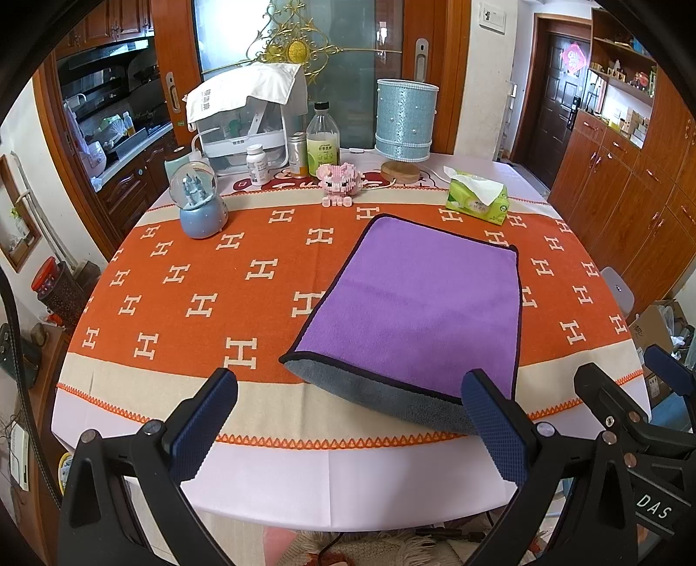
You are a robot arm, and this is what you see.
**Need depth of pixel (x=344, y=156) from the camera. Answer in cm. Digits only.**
71.0

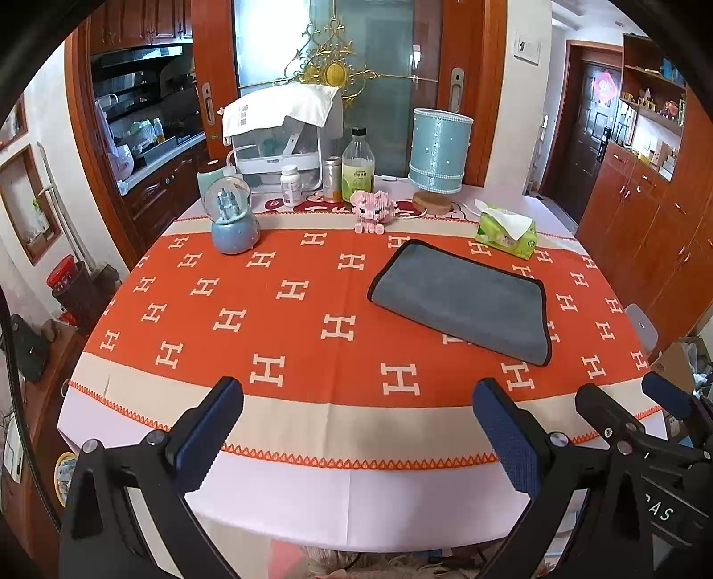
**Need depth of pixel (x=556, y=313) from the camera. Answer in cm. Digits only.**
40.7

